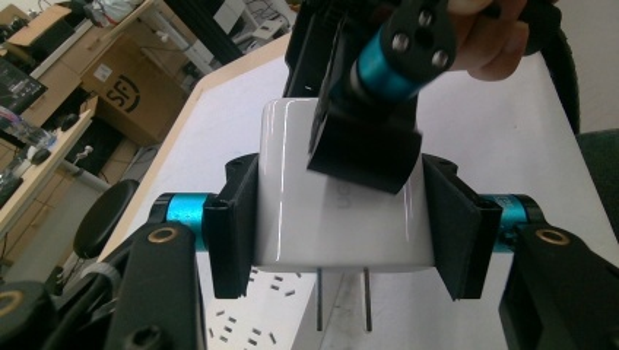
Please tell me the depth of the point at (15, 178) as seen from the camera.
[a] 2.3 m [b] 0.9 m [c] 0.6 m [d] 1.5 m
[d] 1.5 m
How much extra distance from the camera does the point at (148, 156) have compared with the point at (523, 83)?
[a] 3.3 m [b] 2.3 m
[b] 2.3 m
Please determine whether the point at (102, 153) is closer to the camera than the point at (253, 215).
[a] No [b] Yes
[a] No
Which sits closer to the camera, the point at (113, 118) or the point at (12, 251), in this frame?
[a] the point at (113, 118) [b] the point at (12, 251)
[b] the point at (12, 251)
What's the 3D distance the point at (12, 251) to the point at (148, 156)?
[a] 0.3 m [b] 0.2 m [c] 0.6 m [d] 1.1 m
[d] 1.1 m
